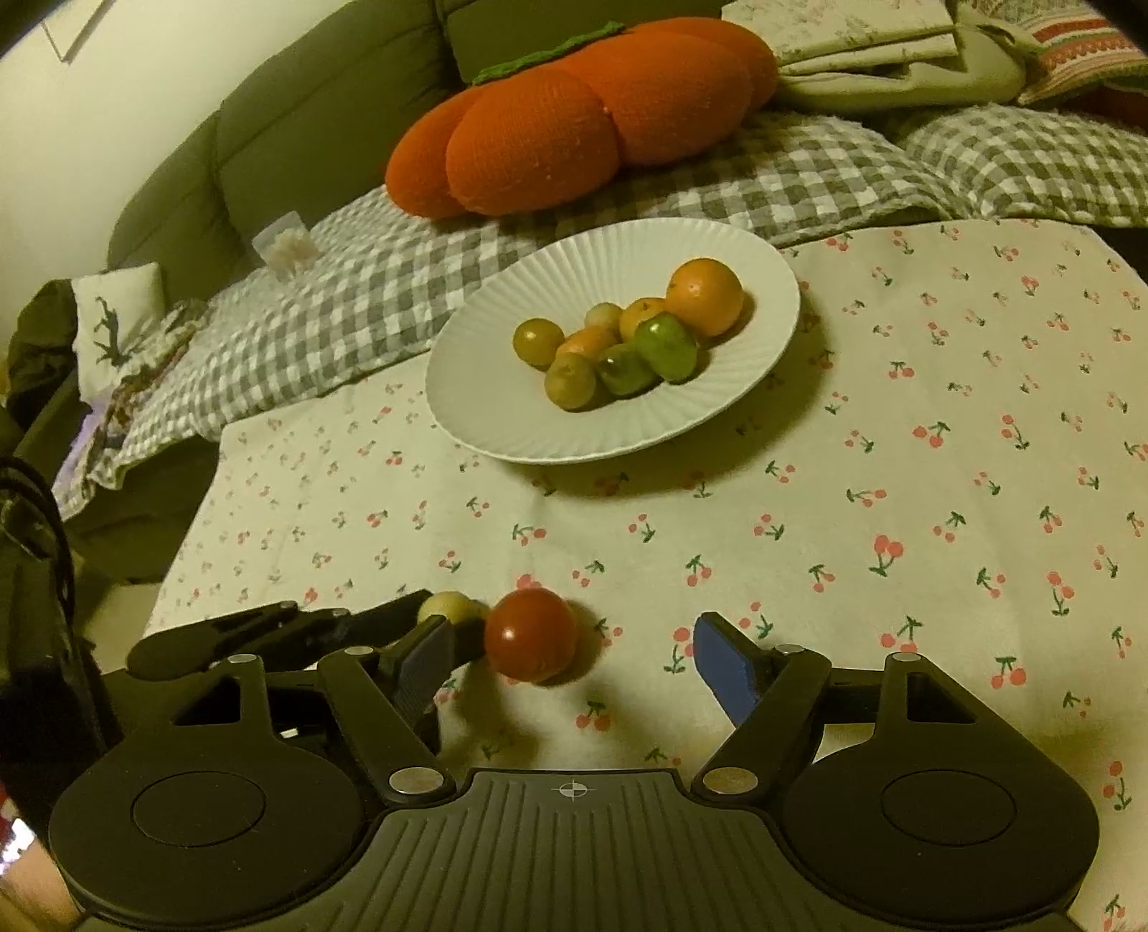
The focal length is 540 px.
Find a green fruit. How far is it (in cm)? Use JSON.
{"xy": [664, 341], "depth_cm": 23.9}
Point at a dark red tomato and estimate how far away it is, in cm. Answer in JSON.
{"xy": [532, 629], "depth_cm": 18.9}
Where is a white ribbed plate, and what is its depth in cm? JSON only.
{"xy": [484, 396], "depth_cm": 28.5}
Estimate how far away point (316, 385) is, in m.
0.427
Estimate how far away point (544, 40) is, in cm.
58.9
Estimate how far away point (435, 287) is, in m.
0.379
